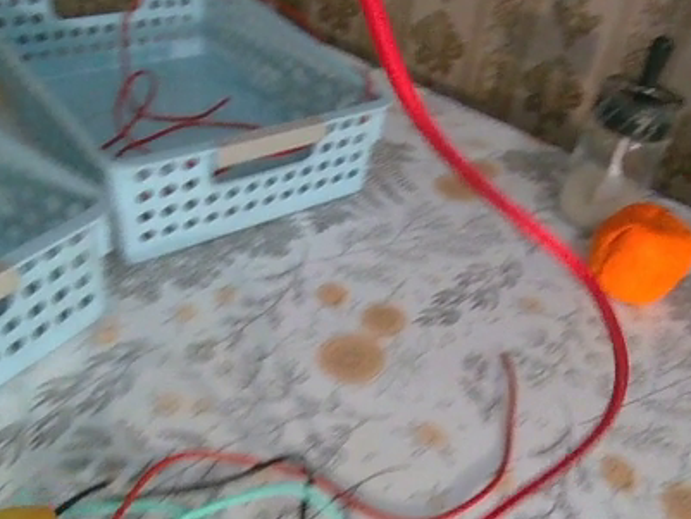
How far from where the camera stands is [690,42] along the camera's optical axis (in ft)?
1.891

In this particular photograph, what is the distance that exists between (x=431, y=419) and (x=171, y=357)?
151 mm

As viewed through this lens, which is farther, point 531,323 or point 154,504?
point 531,323

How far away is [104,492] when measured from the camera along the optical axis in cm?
31.6

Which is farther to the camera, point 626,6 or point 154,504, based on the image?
point 626,6

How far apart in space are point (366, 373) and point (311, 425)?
50 millimetres

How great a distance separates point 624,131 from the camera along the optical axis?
0.472 m

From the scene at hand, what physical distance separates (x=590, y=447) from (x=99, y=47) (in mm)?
528

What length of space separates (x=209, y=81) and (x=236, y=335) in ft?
1.053

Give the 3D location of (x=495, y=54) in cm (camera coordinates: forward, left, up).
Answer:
(69.9, -15.7, 21.3)

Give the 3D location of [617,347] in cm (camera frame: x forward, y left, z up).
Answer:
(42.1, -17.6, -5.7)

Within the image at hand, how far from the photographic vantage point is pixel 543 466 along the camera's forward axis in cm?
35.1

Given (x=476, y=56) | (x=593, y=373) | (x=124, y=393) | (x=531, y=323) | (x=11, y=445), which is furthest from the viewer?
(x=476, y=56)

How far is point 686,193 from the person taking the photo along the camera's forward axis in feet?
2.090

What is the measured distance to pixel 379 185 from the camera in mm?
545

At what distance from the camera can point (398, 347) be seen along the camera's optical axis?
0.409 metres

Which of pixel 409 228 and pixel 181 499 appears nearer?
pixel 181 499

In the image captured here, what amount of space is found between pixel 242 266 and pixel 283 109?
198mm

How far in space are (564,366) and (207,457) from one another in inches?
8.72

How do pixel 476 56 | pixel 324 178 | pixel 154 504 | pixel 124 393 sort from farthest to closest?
pixel 476 56, pixel 324 178, pixel 124 393, pixel 154 504

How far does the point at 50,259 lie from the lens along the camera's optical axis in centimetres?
33.6

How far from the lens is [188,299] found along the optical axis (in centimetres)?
42.2

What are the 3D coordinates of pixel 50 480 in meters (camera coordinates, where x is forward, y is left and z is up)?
(0.319, 0.138, -0.104)
